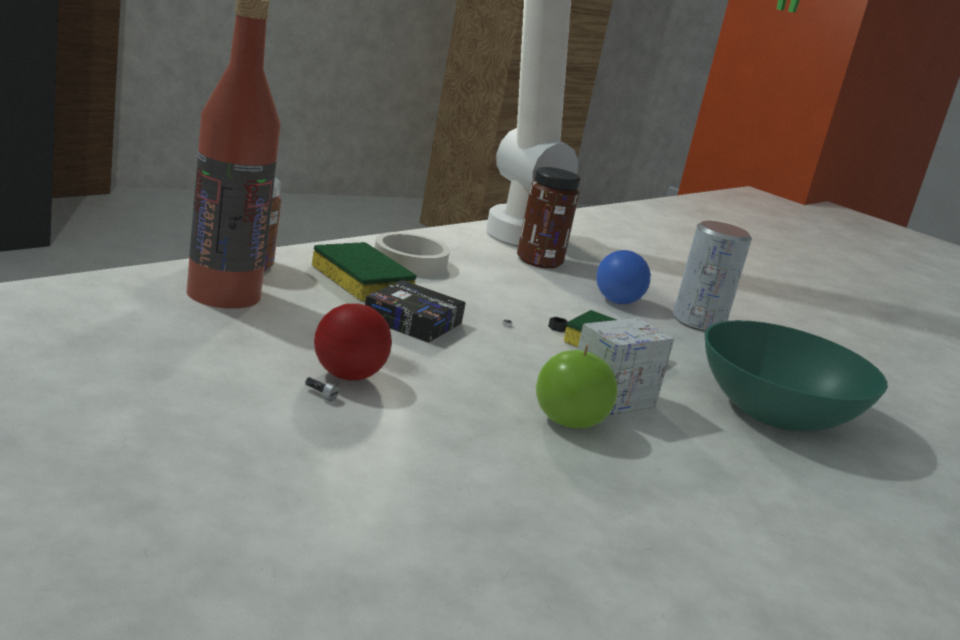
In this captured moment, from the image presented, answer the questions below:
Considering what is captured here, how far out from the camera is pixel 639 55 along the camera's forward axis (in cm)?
473.7

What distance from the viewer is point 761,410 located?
3.235 ft

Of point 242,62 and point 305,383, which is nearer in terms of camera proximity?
point 305,383

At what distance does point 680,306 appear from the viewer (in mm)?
1243

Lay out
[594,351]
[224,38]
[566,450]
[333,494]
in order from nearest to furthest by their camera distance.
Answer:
[333,494]
[566,450]
[594,351]
[224,38]

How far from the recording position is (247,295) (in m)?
1.046

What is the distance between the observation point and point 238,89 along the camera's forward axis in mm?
970

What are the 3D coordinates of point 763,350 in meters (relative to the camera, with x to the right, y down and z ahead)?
(0.307, 0.033, 1.113)

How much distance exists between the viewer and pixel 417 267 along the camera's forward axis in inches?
48.28

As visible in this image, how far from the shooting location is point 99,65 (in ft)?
11.659

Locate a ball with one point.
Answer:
(352, 341)

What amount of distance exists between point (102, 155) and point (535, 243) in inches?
110.16

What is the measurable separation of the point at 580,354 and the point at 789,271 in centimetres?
74.8

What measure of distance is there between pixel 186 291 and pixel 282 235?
8.827 ft

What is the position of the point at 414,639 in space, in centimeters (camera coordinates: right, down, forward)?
(-4.0, 19.5, 62.8)

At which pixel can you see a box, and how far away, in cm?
[417, 310], 105.8 cm

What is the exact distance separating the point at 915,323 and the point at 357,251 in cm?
78.7

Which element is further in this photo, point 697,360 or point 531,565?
point 697,360

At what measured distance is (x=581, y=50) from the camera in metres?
3.988
